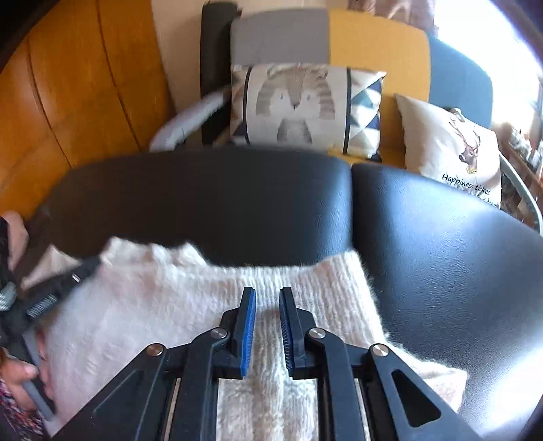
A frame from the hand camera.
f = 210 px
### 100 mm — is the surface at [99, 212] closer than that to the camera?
No

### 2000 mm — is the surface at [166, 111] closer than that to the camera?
Yes

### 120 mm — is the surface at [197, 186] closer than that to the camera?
No

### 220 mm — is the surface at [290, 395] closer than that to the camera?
Yes

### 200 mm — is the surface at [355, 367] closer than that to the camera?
Yes

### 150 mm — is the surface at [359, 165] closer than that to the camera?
No

